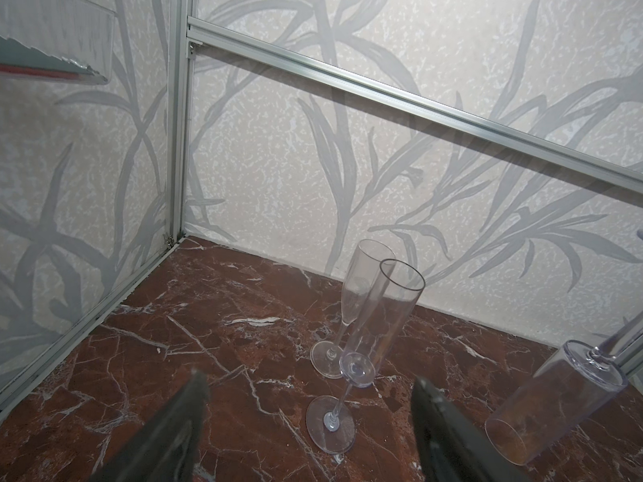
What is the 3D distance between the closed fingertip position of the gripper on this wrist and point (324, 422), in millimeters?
331

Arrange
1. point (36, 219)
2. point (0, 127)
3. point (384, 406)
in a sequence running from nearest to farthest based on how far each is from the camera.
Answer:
point (0, 127)
point (36, 219)
point (384, 406)

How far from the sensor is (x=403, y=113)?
54.0 cm

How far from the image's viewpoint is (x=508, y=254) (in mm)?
663

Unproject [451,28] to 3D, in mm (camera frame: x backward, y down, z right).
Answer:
(-479, -344, 223)

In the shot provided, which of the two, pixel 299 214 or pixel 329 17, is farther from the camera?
pixel 299 214

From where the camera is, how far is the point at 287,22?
0.480m

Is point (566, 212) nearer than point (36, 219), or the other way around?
point (36, 219)

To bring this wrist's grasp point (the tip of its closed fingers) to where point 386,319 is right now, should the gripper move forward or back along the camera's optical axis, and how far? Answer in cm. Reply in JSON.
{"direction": "forward", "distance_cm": 17.4}

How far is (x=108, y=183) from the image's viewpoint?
1.372 feet

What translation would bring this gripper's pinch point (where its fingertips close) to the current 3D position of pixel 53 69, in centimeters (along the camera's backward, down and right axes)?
(-10.1, -17.4, -20.0)

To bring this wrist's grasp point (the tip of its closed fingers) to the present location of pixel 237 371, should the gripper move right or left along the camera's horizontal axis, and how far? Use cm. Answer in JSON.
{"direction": "left", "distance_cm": 12.0}

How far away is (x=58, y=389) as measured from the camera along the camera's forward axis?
0.997 ft

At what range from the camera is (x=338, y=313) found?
0.567 meters

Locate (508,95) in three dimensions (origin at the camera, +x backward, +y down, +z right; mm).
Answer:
(-522, -253, 347)

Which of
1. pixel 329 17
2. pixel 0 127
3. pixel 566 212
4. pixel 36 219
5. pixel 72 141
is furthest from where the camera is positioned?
pixel 566 212

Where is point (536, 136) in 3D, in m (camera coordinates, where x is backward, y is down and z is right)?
(-0.551, -0.191, 0.418)

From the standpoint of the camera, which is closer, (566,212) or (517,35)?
(517,35)

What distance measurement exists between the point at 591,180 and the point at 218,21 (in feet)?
2.579

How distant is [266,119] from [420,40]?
31.2 centimetres

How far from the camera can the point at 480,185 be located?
0.596 m

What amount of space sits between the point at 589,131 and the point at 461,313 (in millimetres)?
445

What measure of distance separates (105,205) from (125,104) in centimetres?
15.5

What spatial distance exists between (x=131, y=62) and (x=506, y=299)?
91.3 cm

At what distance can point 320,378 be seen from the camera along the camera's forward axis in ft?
1.408

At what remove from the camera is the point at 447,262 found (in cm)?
68.0

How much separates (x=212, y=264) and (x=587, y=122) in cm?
77.7
